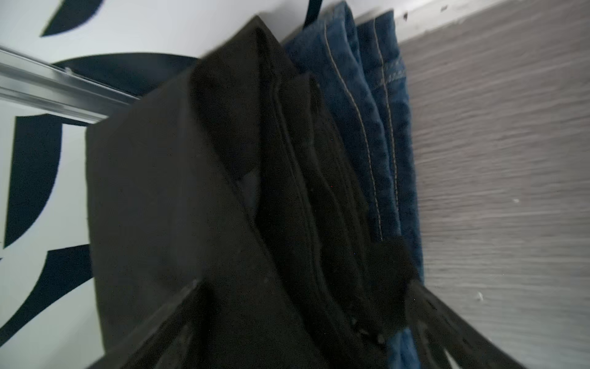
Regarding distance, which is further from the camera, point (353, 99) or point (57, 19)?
point (57, 19)

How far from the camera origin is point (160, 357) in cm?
7.1

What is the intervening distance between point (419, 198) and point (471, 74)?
77 mm

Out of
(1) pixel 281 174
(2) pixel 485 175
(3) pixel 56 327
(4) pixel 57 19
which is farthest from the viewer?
(3) pixel 56 327

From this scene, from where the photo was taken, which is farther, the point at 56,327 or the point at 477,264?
the point at 56,327

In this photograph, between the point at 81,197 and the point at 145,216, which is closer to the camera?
the point at 145,216

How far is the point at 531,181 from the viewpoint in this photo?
111mm

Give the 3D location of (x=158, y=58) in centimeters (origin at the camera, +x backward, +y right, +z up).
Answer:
(-19.5, -13.4, 10.6)

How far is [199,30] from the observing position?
0.554 ft

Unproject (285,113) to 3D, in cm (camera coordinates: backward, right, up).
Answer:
(-10.8, -0.7, 3.2)

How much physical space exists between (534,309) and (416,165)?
89mm

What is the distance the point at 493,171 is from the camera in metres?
0.118

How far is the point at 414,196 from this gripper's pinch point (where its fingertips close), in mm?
88

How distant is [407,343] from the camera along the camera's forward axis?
0.377 feet

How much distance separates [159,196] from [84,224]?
0.199 m

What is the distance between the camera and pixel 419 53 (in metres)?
0.140

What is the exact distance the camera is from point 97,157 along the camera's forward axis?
0.142 metres

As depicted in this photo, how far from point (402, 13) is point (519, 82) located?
0.276ft

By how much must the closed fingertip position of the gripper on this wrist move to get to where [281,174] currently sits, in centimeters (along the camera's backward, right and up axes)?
(-0.3, -0.9, 5.2)

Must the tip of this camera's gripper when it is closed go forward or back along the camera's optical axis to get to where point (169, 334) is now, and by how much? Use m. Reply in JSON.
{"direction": "back", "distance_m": 0.023}

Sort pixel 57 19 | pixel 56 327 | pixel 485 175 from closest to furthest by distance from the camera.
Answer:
pixel 485 175
pixel 57 19
pixel 56 327

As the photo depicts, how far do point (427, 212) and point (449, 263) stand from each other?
0.030m

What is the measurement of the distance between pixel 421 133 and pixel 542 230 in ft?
0.250

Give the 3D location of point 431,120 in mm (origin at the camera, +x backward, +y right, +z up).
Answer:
(-134, 85, 35)

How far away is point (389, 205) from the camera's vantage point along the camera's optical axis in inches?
4.90

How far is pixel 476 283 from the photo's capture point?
0.118 metres

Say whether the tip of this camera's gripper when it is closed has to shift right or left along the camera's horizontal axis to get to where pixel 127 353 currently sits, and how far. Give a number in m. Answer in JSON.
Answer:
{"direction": "left", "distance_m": 0.050}
